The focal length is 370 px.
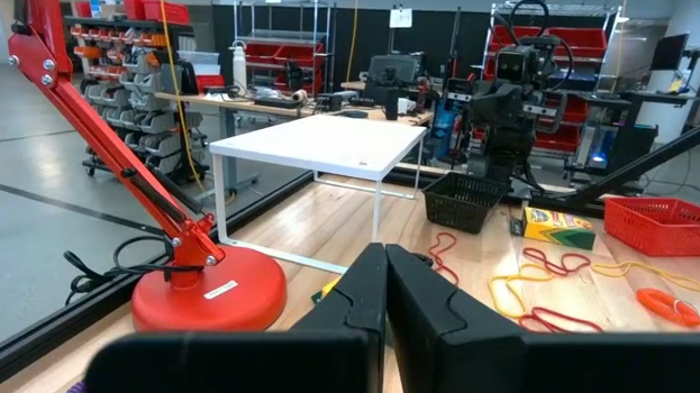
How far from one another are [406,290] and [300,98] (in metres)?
2.25

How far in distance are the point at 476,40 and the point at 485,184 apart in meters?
3.60

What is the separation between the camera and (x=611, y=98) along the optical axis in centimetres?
323.4

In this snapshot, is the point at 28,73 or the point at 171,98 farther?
the point at 171,98

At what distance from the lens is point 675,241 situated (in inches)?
20.63

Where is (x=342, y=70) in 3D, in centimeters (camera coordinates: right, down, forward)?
(-9.4, -151.7, 438.0)

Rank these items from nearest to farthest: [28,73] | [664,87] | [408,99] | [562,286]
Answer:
1. [28,73]
2. [562,286]
3. [408,99]
4. [664,87]

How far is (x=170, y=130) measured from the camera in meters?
2.71

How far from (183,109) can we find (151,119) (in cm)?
23.1

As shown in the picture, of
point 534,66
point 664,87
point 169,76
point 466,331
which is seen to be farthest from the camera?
point 664,87

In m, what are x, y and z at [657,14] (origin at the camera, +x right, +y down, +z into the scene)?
(3.151, -1.869, 3.687)

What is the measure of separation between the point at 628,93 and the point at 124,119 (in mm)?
4138

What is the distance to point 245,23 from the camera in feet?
14.92

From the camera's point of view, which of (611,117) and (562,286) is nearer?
(562,286)

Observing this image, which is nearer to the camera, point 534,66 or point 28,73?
point 28,73

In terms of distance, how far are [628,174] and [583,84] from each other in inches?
135.45

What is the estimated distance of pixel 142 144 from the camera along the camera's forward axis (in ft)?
8.77

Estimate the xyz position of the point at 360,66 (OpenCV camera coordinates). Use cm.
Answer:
(11.9, -152.9, 429.5)

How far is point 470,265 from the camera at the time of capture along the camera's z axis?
478mm

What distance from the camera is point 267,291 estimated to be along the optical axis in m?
0.35

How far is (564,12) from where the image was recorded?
11.757 ft

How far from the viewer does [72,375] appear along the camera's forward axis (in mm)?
279

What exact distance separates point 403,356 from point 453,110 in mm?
586
